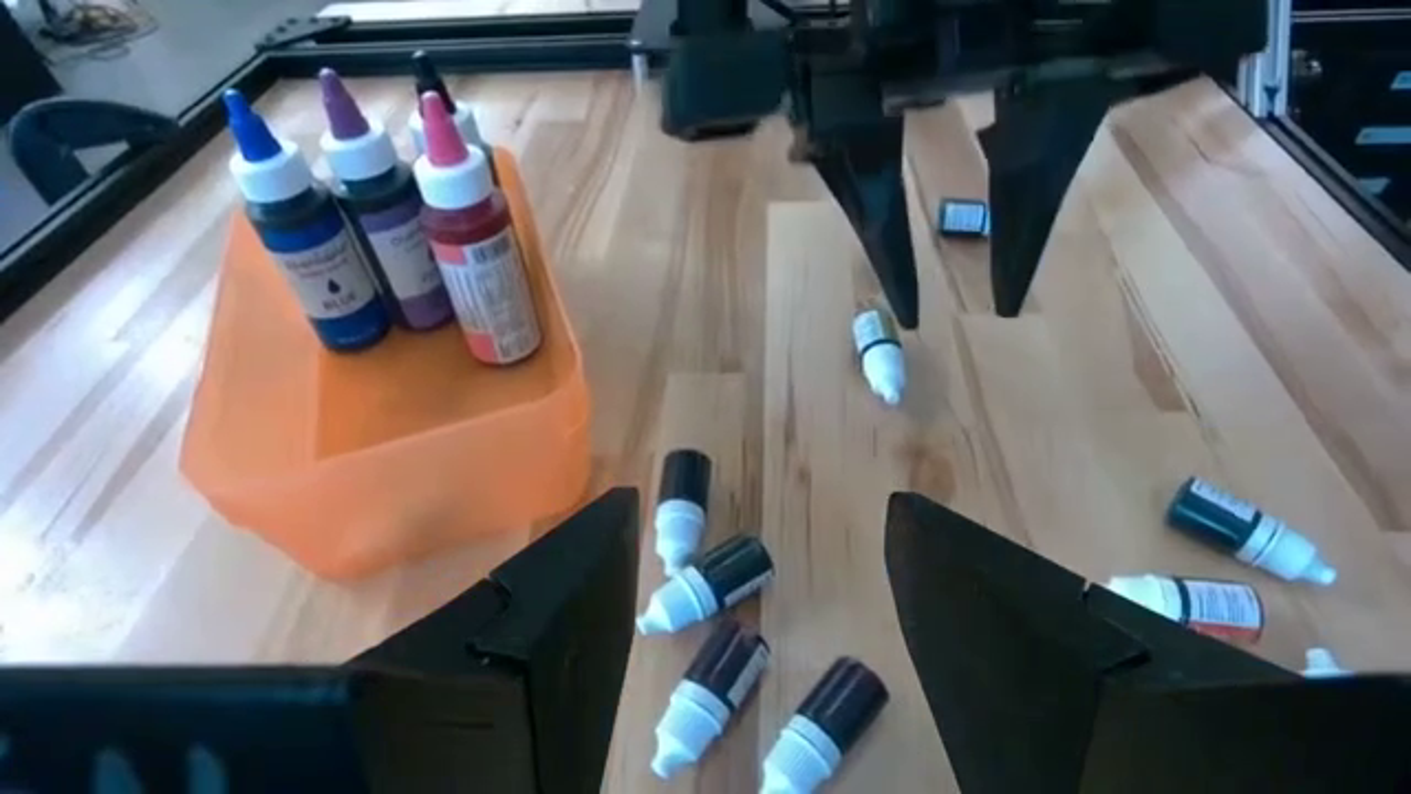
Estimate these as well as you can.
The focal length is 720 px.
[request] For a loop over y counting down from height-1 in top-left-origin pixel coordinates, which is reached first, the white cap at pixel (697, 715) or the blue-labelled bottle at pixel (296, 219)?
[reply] the white cap
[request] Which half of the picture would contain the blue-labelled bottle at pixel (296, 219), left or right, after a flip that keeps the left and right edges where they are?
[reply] left
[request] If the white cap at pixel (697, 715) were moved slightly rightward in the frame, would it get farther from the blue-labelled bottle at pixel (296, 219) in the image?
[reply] yes
